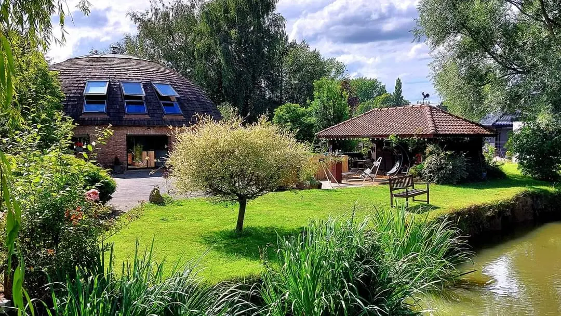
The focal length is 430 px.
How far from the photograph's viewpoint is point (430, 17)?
18.8 meters

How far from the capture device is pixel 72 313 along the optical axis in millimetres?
3867

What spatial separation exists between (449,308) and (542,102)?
472 inches

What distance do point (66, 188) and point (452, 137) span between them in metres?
16.0

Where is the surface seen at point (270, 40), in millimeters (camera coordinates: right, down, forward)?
(-790, -9139, 33625)

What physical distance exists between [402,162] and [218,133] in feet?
41.2

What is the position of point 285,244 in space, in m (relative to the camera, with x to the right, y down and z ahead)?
(0.07, 1.25, 6.27)

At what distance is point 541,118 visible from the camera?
620 inches

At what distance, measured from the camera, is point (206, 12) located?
31875mm

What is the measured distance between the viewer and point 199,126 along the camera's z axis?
27.9 ft

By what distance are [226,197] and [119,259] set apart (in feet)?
7.33

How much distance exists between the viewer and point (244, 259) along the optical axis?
7.23m

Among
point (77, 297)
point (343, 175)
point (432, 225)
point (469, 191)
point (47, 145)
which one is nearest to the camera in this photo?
point (77, 297)

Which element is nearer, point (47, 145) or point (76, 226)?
point (76, 226)

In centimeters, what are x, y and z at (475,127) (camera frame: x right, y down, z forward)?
(851, -133, 1884)

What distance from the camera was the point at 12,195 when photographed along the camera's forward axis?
7.39 feet

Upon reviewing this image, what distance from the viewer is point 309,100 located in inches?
1426

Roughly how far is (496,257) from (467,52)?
1162 centimetres

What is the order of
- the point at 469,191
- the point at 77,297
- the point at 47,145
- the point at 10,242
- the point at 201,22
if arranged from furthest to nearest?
the point at 201,22, the point at 469,191, the point at 47,145, the point at 77,297, the point at 10,242

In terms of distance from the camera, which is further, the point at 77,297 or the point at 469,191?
the point at 469,191

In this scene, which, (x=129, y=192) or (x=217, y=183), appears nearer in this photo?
(x=217, y=183)

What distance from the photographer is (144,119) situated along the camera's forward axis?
22703 mm

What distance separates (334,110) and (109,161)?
12814 mm
